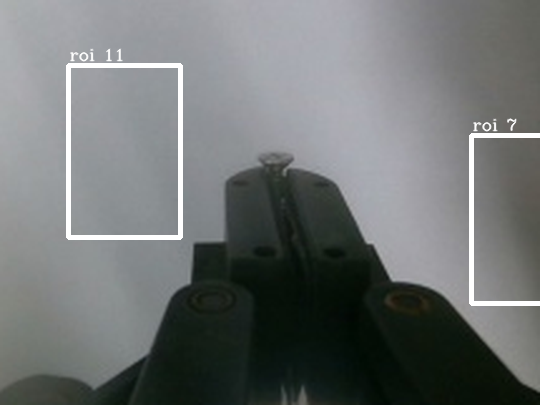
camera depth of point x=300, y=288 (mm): 82
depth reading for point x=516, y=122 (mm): 163
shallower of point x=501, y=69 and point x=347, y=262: point x=347, y=262
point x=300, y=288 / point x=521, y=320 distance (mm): 117
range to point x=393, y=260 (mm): 171
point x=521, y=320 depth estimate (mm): 172
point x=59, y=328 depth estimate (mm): 179
